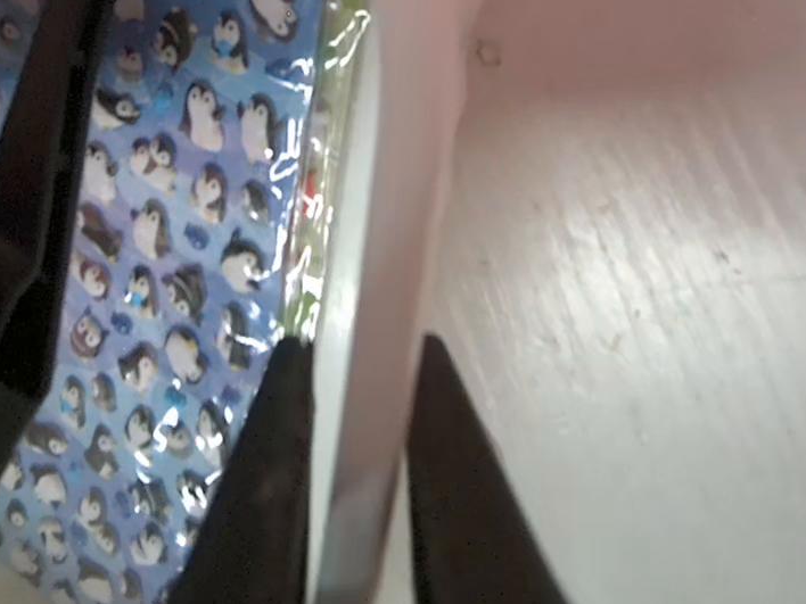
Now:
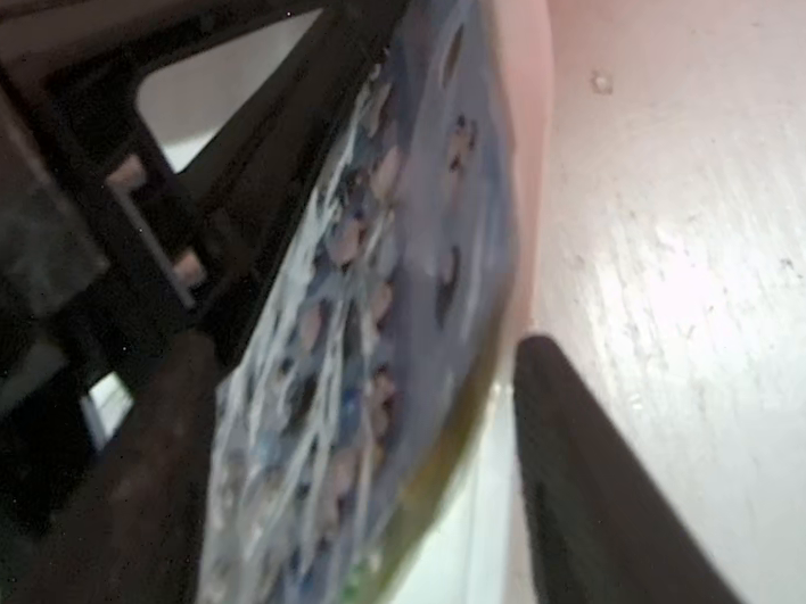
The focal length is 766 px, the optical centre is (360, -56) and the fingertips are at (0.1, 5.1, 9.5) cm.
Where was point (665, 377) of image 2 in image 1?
[592, 396]
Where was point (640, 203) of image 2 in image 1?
[544, 192]
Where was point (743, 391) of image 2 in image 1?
[683, 410]
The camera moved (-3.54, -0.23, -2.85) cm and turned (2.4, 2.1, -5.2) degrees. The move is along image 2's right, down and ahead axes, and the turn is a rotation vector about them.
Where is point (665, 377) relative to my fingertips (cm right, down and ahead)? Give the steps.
In image 1: (592, 396)
Lens distortion: small
With the camera's turn undone = (592, 396) rotated by (-2.4, -2.1, 5.2) degrees = (524, 454)
Shift in x = 524 - 665 = -141 px
Pixels from centre = 524 - 360 = 164 px
Depth = (focal length * move right - pixels from centre * move ahead) / shift = (766 * (-3.54) - 164 * (-2.85)) / (-141) = (-2711.64 - (-467.4)) / (-141) = -2244.24 / (-141) = 15.9 cm
Right of the camera ~ 6.4 cm
Down from the camera ~ 8.4 cm
Offset = (right, down, depth) - fingertips = (6.4, 8.4, 15.9) - (0.1, 5.1, 9.5) = (6.3, 3.3, 6.4) cm
If I closed now, would that point be between the fingertips? no
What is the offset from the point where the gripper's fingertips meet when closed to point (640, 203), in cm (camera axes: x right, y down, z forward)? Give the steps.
In image 1: (544, 192)
Lens distortion: small
With the camera's turn undone = (544, 192) rotated by (-2.4, -2.1, 5.2) degrees = (492, 240)
Shift in x = 492 - 640 = -148 px
Pixels from centre = 492 - 360 = 132 px
Depth = (focal length * move right - pixels from centre * move ahead) / shift = (766 * (-3.54) - 132 * (-2.85)) / (-148) = (-2711.64 - (-376.2)) / (-148) = -2335.44 / (-148) = 15.8 cm
Right of the camera ~ 5.8 cm
Down from the camera ~ 5.0 cm
Offset = (right, down, depth) - fingertips = (5.8, 5.0, 15.8) - (0.1, 5.1, 9.5) = (5.7, -0.1, 6.3) cm
If I closed now, would that point be between the fingertips? no
